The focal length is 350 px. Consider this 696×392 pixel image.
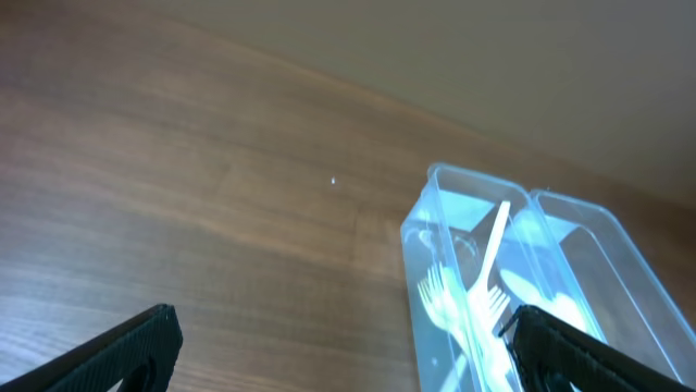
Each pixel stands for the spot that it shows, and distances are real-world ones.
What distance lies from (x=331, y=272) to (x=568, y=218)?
316 mm

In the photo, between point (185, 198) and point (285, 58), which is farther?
point (285, 58)

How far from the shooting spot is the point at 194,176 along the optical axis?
388mm

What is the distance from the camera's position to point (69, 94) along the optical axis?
1.326ft

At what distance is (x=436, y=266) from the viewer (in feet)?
1.09

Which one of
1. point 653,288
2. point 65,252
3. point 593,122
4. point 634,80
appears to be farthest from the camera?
point 593,122

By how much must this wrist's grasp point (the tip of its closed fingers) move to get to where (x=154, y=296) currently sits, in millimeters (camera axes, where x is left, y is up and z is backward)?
(163, -51, -201)

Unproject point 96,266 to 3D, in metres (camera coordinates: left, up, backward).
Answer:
(0.214, -0.059, -0.296)

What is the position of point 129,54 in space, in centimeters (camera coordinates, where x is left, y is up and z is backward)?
(30.2, 19.6, -48.3)

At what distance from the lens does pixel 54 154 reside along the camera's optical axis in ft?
1.15

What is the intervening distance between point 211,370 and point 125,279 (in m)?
0.11

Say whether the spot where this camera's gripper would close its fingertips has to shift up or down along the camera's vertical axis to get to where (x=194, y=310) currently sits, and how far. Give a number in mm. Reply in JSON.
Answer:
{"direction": "down", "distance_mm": 63}

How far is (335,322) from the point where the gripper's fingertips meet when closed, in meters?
0.26

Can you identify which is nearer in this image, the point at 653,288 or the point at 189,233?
the point at 189,233

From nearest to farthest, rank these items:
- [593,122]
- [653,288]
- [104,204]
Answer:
[104,204] → [653,288] → [593,122]

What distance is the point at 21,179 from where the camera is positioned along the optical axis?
322 mm

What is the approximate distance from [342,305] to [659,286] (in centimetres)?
33.7

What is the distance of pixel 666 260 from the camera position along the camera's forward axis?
60.5cm

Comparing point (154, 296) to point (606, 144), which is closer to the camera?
point (154, 296)

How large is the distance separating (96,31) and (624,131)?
2.930 ft

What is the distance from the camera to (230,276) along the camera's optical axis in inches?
13.00

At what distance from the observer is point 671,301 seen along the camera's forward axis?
0.36 meters

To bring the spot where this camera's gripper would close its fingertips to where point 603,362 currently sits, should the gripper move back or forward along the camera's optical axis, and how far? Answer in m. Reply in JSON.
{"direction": "back", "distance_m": 0.032}

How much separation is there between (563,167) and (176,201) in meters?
0.70

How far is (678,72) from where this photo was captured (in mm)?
562

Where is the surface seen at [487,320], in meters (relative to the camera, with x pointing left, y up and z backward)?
(-0.152, -0.135, -0.385)

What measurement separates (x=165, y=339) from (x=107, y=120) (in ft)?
1.32
